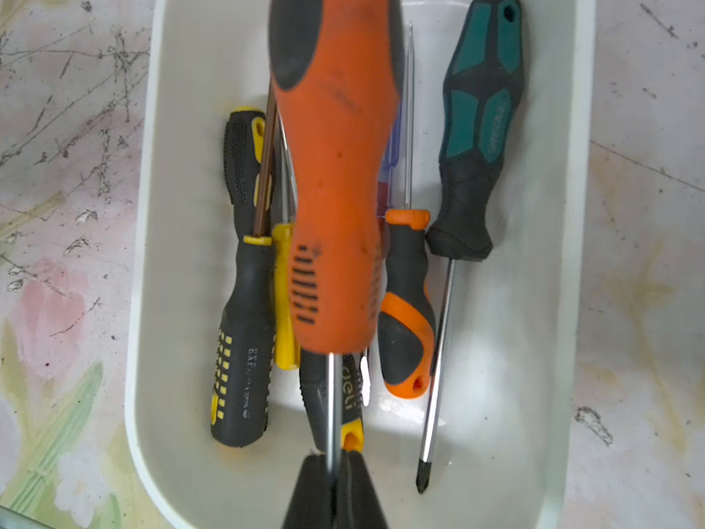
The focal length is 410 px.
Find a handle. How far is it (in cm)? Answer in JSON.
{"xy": [336, 39], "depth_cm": 6.7}
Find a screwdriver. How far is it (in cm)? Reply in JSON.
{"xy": [485, 70], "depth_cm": 16.6}
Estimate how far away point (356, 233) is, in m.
0.075
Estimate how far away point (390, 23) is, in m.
0.072
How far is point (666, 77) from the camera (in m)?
0.179
